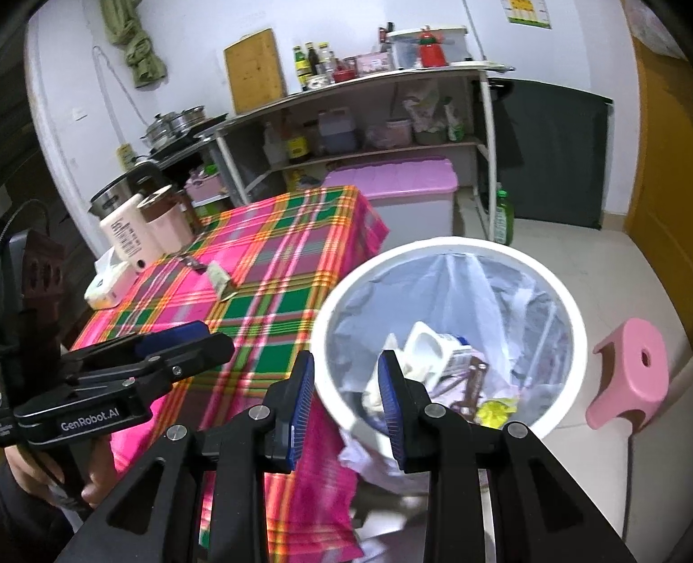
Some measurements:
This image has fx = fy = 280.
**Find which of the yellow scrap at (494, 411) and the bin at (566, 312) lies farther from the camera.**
The yellow scrap

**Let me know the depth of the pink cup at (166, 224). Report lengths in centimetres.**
46.6 centimetres

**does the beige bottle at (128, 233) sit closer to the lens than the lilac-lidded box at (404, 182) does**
Yep

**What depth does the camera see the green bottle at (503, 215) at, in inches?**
36.6 inches

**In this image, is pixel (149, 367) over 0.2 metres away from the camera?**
Nope

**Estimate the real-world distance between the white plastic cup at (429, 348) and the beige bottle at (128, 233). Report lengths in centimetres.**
61.6 centimetres

